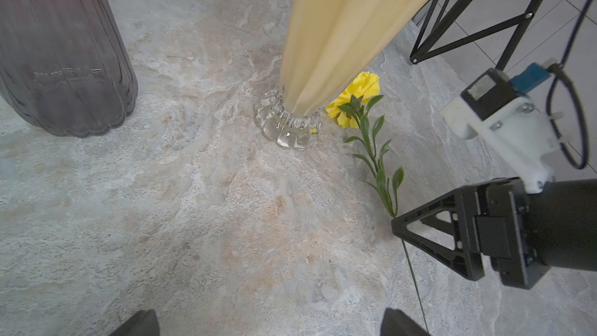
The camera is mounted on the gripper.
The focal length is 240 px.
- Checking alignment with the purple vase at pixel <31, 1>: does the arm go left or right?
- Left
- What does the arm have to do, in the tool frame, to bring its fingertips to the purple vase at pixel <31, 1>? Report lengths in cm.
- Left by 14.0 cm, up by 11.0 cm, forward by 10.8 cm
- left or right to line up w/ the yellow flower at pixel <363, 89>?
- Right
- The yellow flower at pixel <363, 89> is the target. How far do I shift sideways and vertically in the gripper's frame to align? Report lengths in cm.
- Right by 12.5 cm, up by 4.0 cm
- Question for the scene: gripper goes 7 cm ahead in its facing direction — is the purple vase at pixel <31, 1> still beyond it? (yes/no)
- Yes
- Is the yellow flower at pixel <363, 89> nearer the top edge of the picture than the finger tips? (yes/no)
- Yes
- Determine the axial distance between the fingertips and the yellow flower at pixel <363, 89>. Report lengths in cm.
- 28.3 cm
